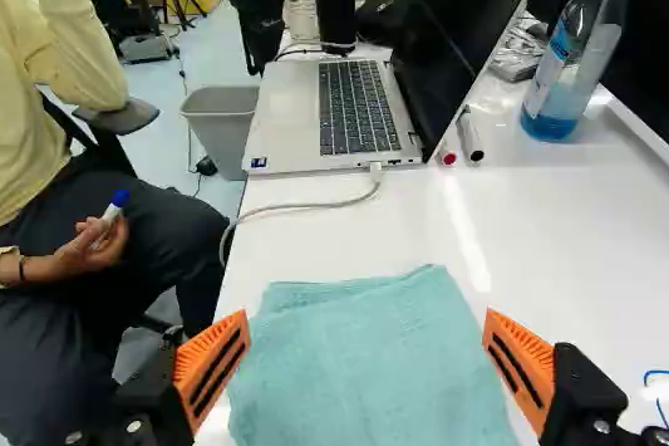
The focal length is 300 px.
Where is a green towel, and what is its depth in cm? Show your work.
Location: (375, 403)
Edge pixels: (230, 431), (505, 400)
Apparent span = sqrt((505 - 230)^2 + (431 - 400)^2) = 277 px
Physical span: about 18.4 cm
Depth = focal length * physical span / apparent span = 300 * 18.4 / 277 = 19.9 cm
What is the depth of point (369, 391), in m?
0.205
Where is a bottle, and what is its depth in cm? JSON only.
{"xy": [570, 57], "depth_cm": 33.8}
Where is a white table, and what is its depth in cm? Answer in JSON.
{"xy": [551, 241], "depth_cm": 30.2}
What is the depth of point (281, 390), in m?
0.203
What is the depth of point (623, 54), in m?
0.363
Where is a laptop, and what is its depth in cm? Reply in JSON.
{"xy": [358, 107], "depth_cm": 44.4}
